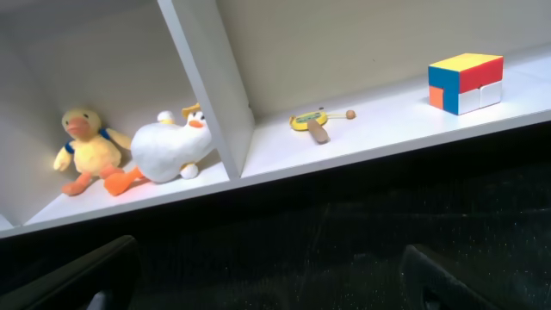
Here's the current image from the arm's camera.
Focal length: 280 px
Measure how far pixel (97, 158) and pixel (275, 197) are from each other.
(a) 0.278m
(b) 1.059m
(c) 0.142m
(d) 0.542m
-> (a) 0.278m
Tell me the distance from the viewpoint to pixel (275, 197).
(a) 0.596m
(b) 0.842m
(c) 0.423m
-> (c) 0.423m
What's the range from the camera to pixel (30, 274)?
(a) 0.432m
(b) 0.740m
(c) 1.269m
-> (a) 0.432m
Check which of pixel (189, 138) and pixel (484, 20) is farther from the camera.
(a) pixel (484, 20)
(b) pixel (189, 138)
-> (a) pixel (484, 20)
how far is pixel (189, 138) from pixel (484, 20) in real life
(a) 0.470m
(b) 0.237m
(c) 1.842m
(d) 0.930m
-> (a) 0.470m
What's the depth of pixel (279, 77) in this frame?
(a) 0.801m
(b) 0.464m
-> (b) 0.464m
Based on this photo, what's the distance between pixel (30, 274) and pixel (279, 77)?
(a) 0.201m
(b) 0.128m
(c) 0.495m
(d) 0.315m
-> (c) 0.495m
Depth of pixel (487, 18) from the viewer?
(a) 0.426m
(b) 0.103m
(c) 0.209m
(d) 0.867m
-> (a) 0.426m
